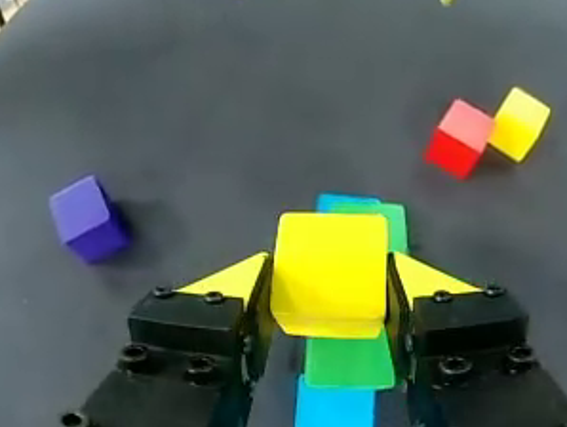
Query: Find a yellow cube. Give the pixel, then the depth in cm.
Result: column 333, row 273, 10.0 centimeters
